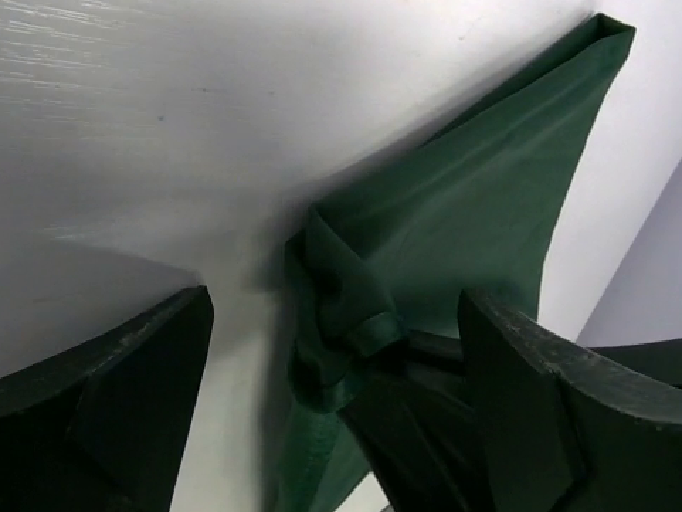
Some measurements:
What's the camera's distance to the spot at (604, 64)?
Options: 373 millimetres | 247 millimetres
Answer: 247 millimetres
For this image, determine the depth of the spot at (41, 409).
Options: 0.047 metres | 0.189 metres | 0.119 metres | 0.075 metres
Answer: 0.075 metres
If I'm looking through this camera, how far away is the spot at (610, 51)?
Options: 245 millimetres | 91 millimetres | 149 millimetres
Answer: 245 millimetres
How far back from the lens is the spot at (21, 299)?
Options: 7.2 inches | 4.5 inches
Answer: 4.5 inches
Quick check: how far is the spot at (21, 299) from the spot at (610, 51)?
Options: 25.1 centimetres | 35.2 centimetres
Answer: 25.1 centimetres
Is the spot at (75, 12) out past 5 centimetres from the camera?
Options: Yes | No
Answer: Yes
